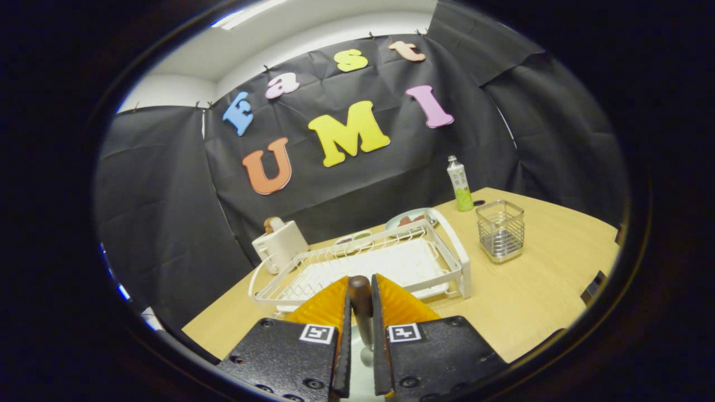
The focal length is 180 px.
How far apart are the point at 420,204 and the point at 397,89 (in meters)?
0.715

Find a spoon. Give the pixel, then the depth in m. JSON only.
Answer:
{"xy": [361, 313], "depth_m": 0.104}

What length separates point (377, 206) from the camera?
85.6cm

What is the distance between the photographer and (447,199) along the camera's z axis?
2.711ft

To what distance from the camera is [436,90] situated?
71.9 cm

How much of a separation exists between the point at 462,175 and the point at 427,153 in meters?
0.330

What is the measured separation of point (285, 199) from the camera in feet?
2.878

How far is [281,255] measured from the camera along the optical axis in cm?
52.9

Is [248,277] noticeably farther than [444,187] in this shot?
No

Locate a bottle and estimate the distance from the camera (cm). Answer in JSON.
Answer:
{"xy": [460, 182], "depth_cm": 52.5}

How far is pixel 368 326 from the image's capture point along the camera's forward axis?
0.104 m

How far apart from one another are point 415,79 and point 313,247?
1152 millimetres

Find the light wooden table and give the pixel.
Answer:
(530, 302)

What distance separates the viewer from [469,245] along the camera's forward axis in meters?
0.344

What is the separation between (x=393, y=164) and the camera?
82.3cm

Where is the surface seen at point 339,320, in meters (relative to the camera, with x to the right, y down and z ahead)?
(-0.013, 0.076, 0.082)

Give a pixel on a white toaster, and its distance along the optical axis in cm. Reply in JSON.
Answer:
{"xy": [280, 246], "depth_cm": 53.2}

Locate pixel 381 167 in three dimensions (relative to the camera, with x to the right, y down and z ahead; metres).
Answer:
(0.090, -0.203, 0.829)

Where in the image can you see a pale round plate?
(412,215)

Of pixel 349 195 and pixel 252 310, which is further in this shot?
pixel 349 195

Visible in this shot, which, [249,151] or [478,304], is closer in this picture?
[478,304]

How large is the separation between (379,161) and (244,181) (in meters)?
0.756
